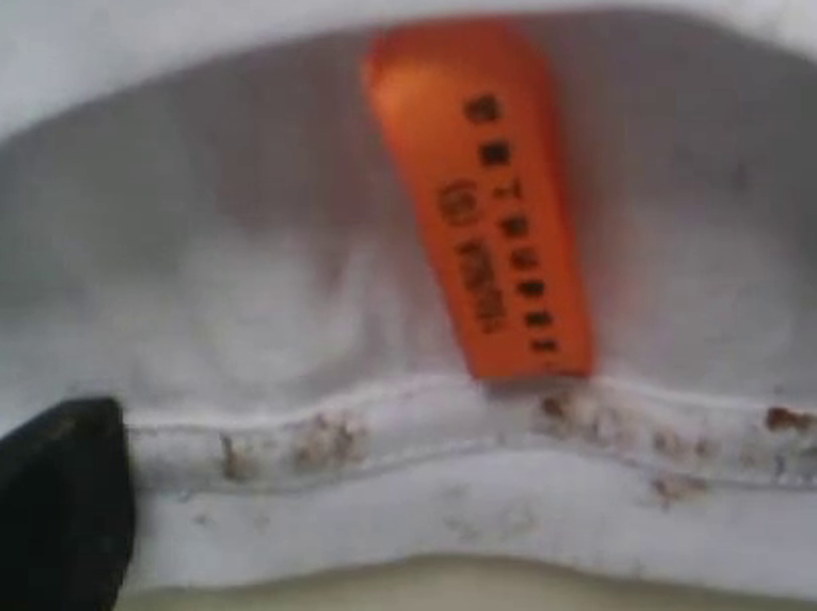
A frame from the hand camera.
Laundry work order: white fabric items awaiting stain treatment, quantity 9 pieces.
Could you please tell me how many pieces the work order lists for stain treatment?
The work order lists 9 pieces for stain treatment.

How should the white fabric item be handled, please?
Gently, without pulling the tag.

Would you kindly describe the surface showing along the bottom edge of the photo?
A plain, pale yellowish surface.

How does the arm need to move the fingertips, in the gripper frame, to reach the stained back collar at <532, 451>?
right by 0.001 meters, up by 0.000 meters, forward by 0.003 meters

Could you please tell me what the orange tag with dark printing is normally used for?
A tag like that is normally used to give printed information about the item it is attached to.

